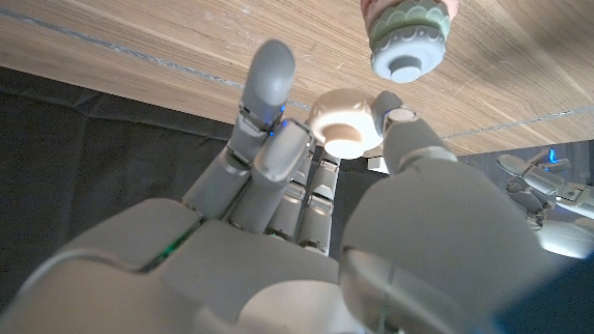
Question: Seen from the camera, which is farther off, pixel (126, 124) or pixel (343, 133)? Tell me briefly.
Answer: Between pixel (126, 124) and pixel (343, 133), the one lying at greater depth is pixel (126, 124).

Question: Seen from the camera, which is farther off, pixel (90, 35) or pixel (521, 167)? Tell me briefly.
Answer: Between pixel (90, 35) and pixel (521, 167), the one lying at greater depth is pixel (521, 167).

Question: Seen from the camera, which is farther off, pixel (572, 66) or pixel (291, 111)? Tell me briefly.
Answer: Between pixel (572, 66) and pixel (291, 111), the one lying at greater depth is pixel (291, 111).

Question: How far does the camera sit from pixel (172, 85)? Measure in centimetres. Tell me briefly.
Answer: Pixel (172, 85) appears at a camera distance of 50.5 centimetres.

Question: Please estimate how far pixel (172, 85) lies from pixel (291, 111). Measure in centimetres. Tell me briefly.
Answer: The straight-line distance between pixel (172, 85) and pixel (291, 111) is 26.6 centimetres.

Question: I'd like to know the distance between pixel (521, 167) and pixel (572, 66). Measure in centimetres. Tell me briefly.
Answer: Pixel (572, 66) lies at a distance from pixel (521, 167) of about 20.8 centimetres.

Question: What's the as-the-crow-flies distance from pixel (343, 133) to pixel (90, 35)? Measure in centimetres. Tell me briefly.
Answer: Taking depth into account, pixel (343, 133) and pixel (90, 35) are 45.5 centimetres apart.

